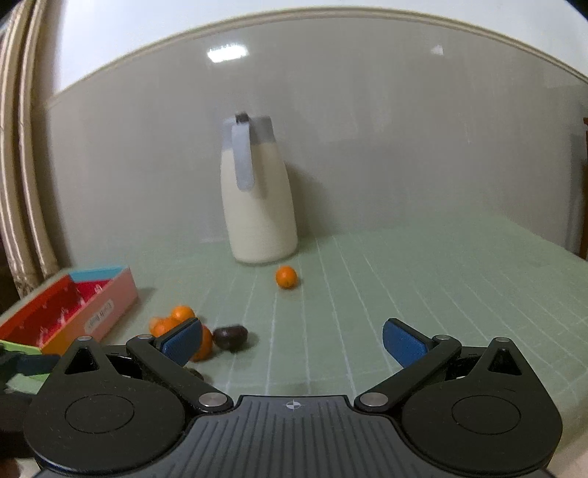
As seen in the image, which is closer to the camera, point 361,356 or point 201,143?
point 361,356

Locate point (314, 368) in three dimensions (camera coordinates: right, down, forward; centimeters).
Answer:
(1.9, 10.6, 23.6)

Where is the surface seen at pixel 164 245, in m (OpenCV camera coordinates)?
(-0.323, -0.020, 0.641)

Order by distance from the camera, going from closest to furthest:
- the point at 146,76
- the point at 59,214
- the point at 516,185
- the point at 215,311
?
the point at 215,311 → the point at 146,76 → the point at 516,185 → the point at 59,214

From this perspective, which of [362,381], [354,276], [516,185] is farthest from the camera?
[516,185]

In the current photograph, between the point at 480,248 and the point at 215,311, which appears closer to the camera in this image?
the point at 215,311

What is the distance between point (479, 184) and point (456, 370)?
68.0 cm

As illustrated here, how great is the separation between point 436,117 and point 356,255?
39.7 cm

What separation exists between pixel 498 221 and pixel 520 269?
289mm

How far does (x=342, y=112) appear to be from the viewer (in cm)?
53.4

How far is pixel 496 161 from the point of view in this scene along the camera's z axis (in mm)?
545

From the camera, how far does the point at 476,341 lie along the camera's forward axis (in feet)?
0.726

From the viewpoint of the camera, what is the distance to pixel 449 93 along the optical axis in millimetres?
501

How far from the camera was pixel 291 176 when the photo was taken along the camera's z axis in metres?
0.583

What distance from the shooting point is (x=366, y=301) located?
33.3cm

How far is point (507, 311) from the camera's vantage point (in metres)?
0.248

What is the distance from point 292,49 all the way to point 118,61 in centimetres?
46.4

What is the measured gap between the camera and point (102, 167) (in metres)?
0.577

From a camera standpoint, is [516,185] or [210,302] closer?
[210,302]

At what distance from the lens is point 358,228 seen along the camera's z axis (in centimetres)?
61.5

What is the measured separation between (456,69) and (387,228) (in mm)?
458

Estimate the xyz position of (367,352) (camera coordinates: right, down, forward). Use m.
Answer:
(0.071, 0.095, 0.247)

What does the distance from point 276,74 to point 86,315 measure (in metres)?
0.573
